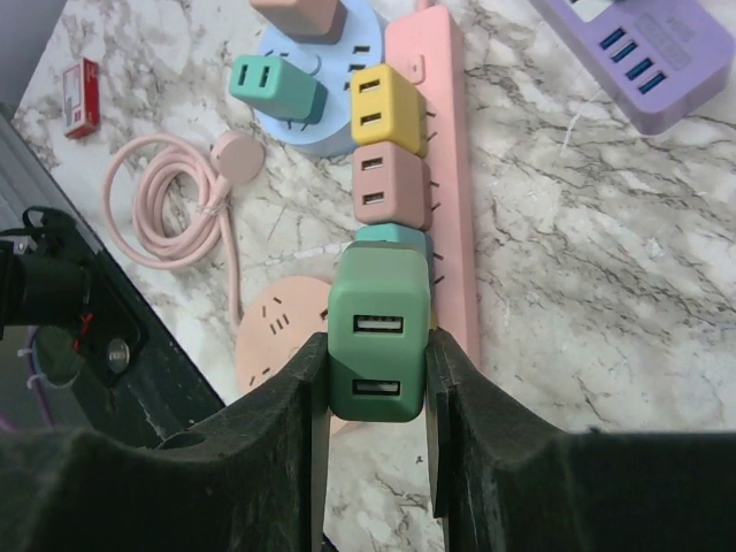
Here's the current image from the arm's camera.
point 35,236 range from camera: 52.4 cm
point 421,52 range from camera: 29.5 cm
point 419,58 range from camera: 29.5 cm
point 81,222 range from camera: 50.8 cm
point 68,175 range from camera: 52.5 cm
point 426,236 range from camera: 27.4 cm
